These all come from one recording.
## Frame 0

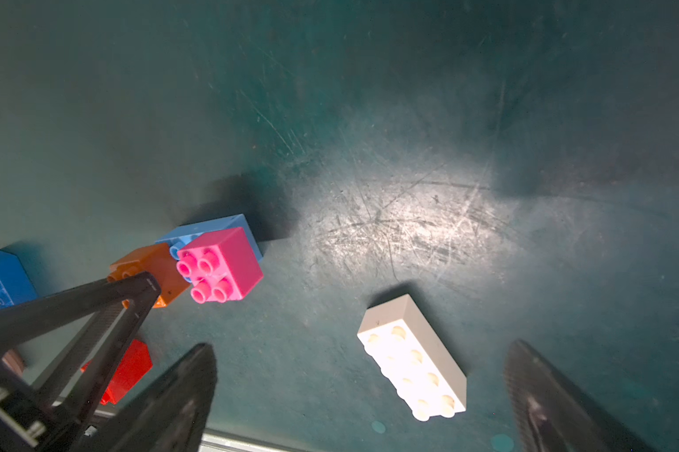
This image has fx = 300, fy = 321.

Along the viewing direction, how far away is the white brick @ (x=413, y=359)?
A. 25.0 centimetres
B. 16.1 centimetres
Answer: B.
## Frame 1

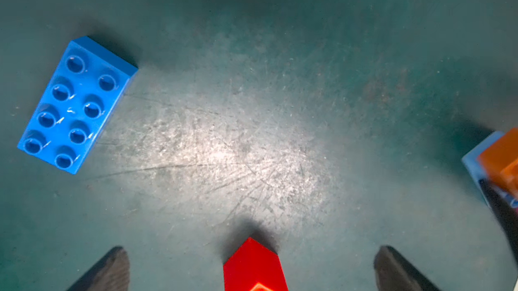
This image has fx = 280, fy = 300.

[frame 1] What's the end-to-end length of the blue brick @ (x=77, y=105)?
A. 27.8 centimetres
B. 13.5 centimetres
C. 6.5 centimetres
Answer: C.
